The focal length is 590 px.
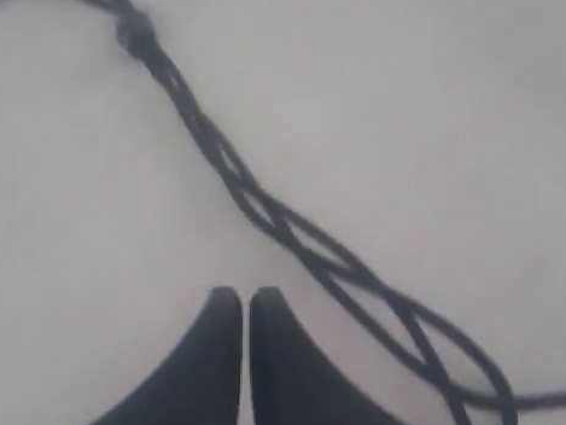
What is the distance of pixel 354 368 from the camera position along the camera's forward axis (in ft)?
1.08

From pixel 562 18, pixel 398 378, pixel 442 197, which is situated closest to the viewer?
pixel 398 378

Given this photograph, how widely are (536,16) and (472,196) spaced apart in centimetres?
16.8

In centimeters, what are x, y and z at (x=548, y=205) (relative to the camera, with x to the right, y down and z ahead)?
(15.9, -0.4, 37.0)

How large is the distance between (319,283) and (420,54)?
0.642 ft

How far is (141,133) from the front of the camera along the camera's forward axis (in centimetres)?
42.4

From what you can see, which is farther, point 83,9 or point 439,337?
point 83,9

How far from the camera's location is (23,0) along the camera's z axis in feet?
1.69

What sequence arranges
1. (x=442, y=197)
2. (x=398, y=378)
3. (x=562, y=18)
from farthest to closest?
(x=562, y=18), (x=442, y=197), (x=398, y=378)

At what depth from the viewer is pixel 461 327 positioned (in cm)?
33.7

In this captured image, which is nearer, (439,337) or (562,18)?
(439,337)

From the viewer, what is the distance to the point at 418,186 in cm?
38.4

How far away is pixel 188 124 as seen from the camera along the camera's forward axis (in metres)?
0.42

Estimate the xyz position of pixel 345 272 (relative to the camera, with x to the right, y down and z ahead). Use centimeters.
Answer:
(3.6, 3.5, 35.0)

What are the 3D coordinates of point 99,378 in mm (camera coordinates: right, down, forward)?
(-103, 93, 336)

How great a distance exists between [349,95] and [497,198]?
0.12 meters

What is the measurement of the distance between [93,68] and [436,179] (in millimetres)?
276

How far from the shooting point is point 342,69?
1.437 feet

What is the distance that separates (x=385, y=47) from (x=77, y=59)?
0.24 metres

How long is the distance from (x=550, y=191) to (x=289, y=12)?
9.34 inches

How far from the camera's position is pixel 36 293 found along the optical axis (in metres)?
0.36

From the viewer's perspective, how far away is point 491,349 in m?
0.33
